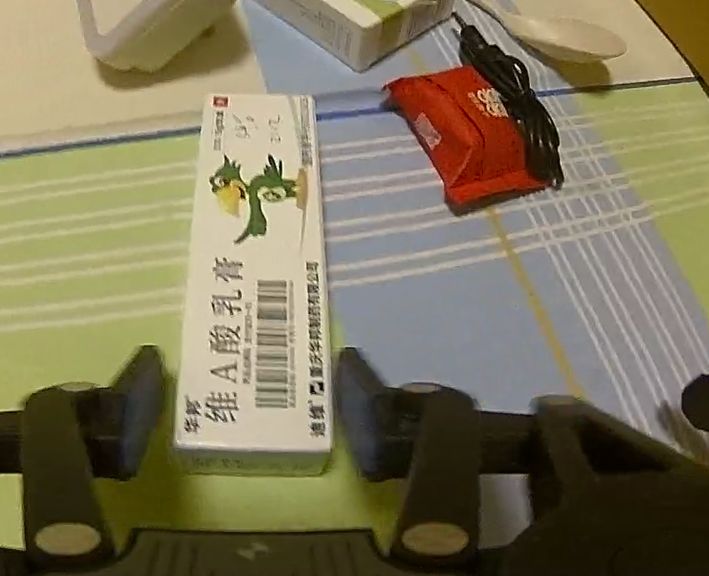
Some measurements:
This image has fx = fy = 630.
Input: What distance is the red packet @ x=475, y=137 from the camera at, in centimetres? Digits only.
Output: 22.3
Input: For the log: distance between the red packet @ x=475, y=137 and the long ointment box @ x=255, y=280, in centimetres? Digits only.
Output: 10.9
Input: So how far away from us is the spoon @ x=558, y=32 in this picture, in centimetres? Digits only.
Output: 27.6
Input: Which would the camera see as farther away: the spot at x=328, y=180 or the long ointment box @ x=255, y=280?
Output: spot at x=328, y=180
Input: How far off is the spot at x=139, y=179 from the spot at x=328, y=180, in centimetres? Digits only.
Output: 6.8
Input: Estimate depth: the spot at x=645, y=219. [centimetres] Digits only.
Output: 24.5
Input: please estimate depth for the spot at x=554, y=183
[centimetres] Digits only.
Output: 24.5
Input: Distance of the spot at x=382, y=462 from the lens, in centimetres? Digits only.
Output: 10.7
